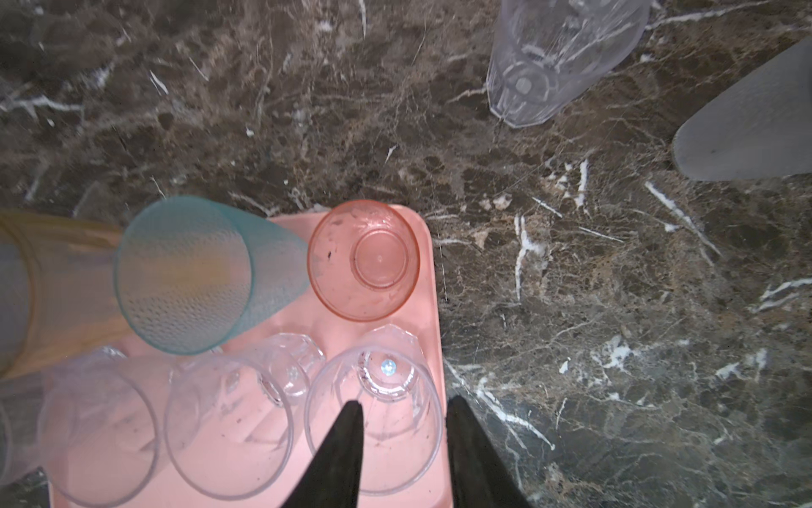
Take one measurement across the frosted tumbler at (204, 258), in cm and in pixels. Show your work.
Physical size ≈ 7.8 cm
Edge pixels: (172, 197), (242, 331)
Size in pixels = √((242 - 172)² + (331 - 197)²) = 151 px
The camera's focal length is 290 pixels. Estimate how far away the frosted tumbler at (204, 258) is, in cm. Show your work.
Depth = focal length · physical size / size in pixels = 290 · 7.8 / 151 = 15.0 cm
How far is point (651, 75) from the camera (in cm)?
24.8
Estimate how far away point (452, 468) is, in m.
0.084
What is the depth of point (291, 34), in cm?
26.8
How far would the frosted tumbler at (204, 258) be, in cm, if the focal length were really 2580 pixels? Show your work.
Depth = focal length · physical size / size in pixels = 2580 · 7.8 / 151 = 133.3 cm
